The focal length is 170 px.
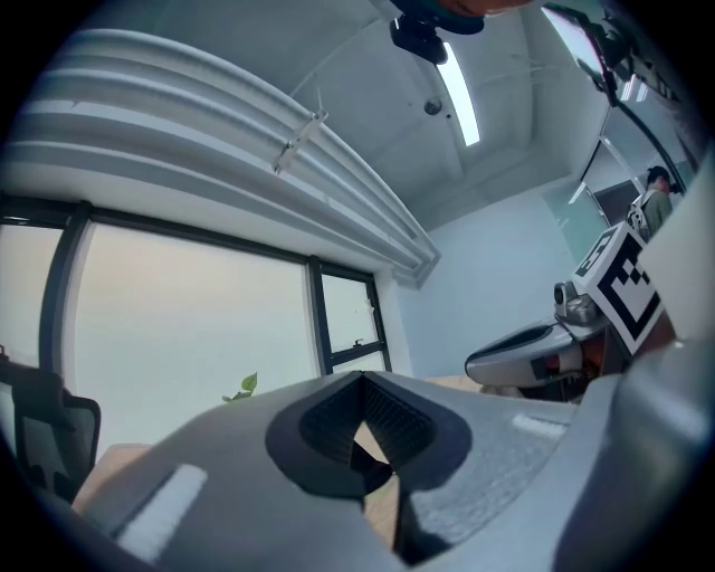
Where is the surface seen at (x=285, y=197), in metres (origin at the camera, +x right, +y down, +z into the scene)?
(-0.494, -0.617, 1.007)

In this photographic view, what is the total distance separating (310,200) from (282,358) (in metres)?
1.11

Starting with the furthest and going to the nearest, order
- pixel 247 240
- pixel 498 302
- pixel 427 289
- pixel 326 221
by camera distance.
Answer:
pixel 427 289 > pixel 498 302 > pixel 326 221 > pixel 247 240

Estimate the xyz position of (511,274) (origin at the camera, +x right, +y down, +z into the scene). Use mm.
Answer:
(2024, -184, 1781)

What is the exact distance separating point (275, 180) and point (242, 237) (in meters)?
0.43

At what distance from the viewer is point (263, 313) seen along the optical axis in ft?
3.38

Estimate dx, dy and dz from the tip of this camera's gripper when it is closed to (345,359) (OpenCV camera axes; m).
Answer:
(-0.117, 0.562, 1.278)

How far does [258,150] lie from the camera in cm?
63.1

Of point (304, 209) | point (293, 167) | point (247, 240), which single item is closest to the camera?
point (293, 167)

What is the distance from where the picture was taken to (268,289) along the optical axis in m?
1.11

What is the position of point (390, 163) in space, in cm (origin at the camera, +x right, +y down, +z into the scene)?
(45.4, -176.8, 205.0)

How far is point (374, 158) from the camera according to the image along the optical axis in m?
1.94

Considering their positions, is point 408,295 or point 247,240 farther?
point 408,295

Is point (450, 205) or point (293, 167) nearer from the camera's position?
point (293, 167)

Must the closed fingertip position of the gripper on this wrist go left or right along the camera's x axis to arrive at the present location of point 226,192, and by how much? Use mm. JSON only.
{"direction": "left", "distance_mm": 711}

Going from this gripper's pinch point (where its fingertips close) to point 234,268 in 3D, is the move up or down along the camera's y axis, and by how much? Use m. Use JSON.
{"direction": "up", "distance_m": 0.179}

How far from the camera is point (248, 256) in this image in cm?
104.0

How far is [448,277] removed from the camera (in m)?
2.31

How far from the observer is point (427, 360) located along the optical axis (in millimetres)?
2038

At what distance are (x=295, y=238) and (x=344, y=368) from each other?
1.11 meters

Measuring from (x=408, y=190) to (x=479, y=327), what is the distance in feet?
7.99

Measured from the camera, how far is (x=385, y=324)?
1.91 metres

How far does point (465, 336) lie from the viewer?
6.773ft

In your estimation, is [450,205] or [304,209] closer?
[304,209]

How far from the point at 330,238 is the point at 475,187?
2592 millimetres

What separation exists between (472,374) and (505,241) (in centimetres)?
268.4

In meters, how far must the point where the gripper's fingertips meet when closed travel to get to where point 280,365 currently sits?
1.15
